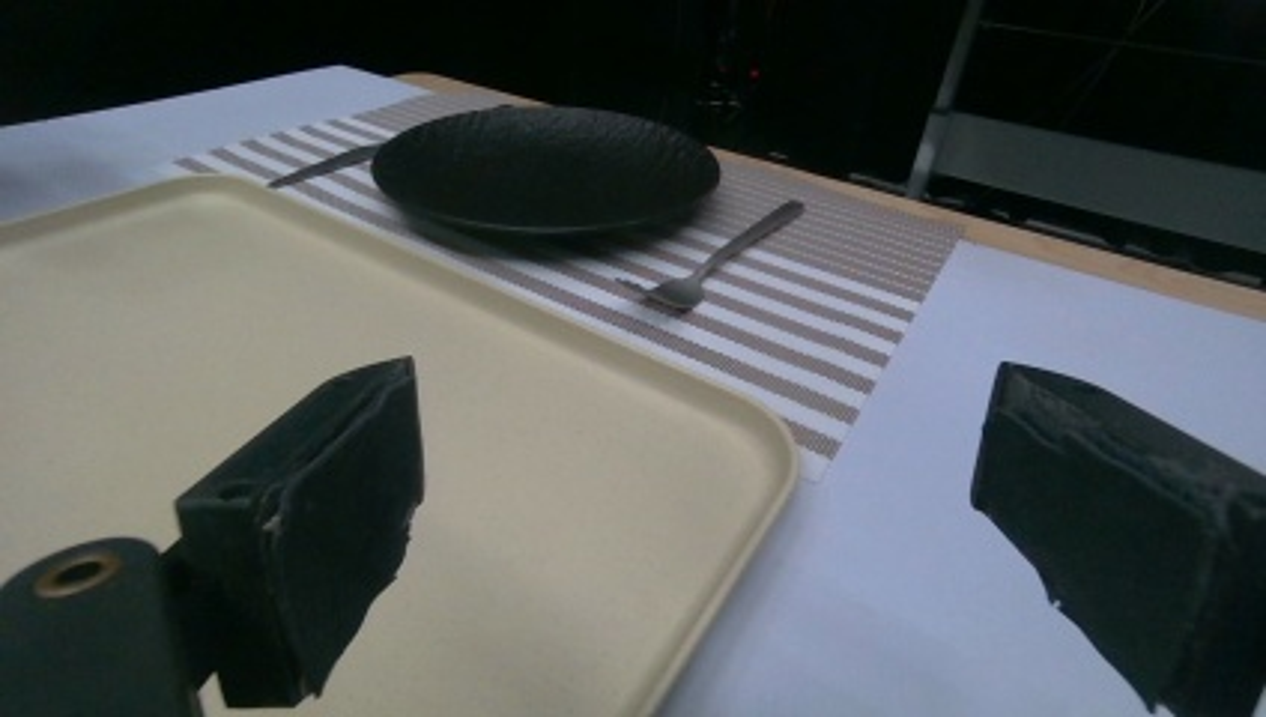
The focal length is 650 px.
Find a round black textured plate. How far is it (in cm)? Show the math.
Location: (512, 171)
Edges: (374, 171), (718, 171)
Size in pixels = 718 − 374 = 344 px
True size ≈ 20.2 cm
Depth = focal length × true size / size in pixels = 650 × 20.2 / 344 = 38.2 cm
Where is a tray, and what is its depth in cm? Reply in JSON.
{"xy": [198, 294], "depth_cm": 29.2}
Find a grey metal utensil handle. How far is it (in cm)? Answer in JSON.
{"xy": [780, 216], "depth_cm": 39.4}
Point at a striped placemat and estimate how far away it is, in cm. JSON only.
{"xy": [792, 333], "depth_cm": 29.9}
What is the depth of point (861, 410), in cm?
25.8
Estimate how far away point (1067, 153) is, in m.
1.439
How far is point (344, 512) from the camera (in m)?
0.069
